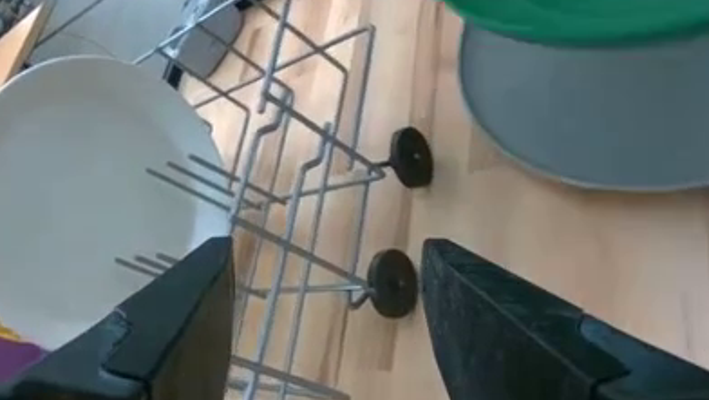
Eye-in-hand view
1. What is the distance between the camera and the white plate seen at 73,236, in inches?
16.2 in or so.
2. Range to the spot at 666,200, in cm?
Roughly 33.4 cm.
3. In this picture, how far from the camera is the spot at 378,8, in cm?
The depth is 55.6 cm.
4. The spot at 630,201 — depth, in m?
It's about 0.345 m away.
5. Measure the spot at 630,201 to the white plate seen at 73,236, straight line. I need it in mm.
Approximately 364 mm.
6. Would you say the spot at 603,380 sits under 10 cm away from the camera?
Yes.
